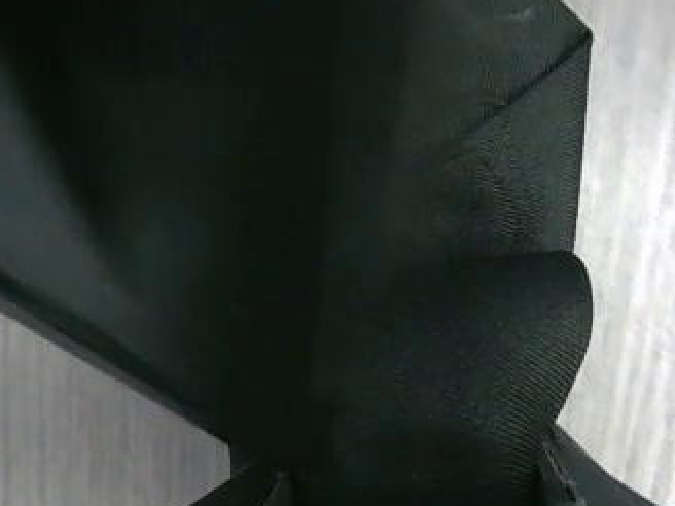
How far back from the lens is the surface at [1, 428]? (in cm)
16.4 cm.

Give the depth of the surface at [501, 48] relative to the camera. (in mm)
137 mm.

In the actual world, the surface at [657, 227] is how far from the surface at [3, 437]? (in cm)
13.2 cm.

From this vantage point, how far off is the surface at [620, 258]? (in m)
0.146 m.

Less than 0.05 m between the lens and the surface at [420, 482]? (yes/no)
No.

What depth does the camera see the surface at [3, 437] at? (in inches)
6.5 in.

